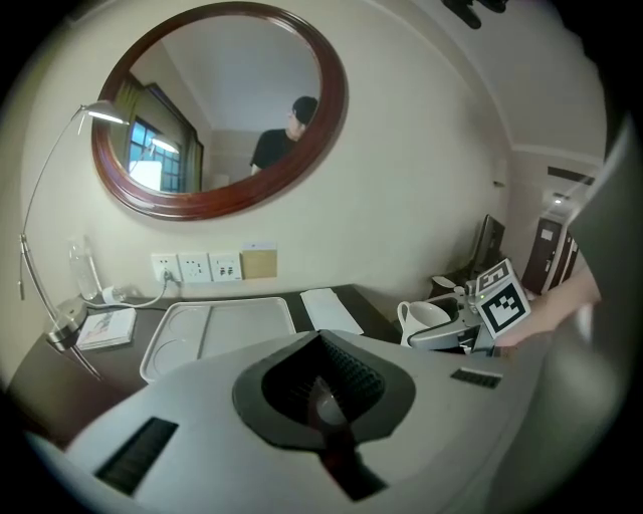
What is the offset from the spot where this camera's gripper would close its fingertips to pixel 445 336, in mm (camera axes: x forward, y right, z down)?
(51, 171, 63)

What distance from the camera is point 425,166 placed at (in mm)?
539

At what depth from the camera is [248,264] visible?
429 mm

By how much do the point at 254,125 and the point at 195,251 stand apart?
37.3cm

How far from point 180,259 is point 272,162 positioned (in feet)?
1.224

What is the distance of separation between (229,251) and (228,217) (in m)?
0.097

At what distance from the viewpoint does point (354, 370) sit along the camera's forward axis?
0.068 meters

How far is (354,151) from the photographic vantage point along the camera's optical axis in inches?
16.61

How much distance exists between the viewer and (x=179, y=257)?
0.341 metres

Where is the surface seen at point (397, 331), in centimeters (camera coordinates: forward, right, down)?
(36.1, 21.6, 21.2)

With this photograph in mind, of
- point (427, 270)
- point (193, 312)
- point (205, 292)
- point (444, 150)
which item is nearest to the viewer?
point (193, 312)

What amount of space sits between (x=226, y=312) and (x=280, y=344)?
0.344m

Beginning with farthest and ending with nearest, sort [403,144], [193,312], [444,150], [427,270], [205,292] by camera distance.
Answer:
1. [427,270]
2. [444,150]
3. [403,144]
4. [205,292]
5. [193,312]

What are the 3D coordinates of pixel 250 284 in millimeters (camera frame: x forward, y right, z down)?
(451, -213, 95)

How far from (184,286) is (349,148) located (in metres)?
0.670

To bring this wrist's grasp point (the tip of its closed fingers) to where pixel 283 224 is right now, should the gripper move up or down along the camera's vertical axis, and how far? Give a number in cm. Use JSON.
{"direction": "up", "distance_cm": 14.1}

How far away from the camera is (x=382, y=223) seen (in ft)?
1.812

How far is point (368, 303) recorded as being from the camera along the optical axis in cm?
47.6

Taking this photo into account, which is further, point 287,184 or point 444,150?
point 444,150

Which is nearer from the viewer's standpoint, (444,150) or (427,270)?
(444,150)

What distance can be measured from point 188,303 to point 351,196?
0.578 metres

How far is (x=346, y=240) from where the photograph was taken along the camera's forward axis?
1.707 feet

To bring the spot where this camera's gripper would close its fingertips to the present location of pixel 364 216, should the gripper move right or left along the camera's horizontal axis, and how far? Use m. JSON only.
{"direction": "right", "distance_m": 0.155}

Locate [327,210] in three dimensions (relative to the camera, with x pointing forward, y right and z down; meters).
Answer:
(0.461, 0.028, -0.138)

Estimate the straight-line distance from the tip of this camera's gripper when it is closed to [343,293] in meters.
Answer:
0.426

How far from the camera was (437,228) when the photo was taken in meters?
0.708
